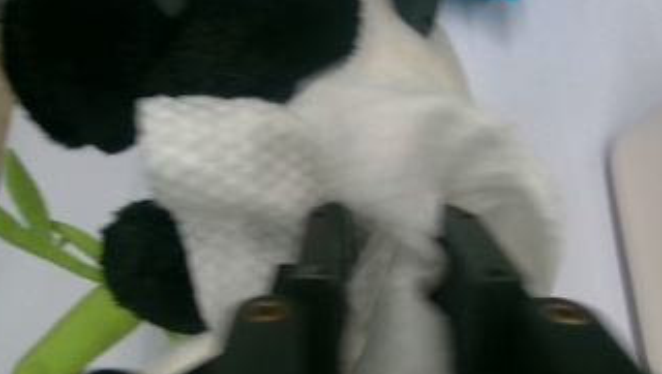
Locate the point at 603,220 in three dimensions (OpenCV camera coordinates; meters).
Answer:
(0.167, 0.020, 0.269)

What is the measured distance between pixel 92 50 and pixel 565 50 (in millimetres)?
307

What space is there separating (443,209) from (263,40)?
62mm

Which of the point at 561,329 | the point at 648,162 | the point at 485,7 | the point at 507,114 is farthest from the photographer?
the point at 485,7

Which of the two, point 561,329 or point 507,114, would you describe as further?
point 507,114

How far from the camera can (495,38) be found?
0.306m

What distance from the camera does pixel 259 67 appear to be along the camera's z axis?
0.115m

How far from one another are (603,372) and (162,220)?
8.6cm

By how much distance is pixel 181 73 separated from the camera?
0.114 metres

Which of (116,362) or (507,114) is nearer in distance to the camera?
(116,362)

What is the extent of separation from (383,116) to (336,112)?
0.036 ft

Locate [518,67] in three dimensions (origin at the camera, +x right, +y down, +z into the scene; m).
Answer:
(0.125, -0.080, 0.300)

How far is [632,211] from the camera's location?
254 millimetres

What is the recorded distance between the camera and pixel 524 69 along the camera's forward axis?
0.986 feet

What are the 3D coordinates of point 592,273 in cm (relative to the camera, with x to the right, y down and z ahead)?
(15.2, 5.0, 25.4)

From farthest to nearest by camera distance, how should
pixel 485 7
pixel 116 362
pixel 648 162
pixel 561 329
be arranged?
1. pixel 485 7
2. pixel 648 162
3. pixel 116 362
4. pixel 561 329

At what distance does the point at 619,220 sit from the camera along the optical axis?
271mm

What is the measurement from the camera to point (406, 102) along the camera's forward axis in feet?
0.304

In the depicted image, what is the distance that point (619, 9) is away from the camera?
1.120 feet

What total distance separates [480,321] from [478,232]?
20 millimetres

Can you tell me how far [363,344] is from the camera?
0.279ft

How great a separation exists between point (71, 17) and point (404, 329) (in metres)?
0.105

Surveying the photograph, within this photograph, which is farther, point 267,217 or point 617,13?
point 617,13
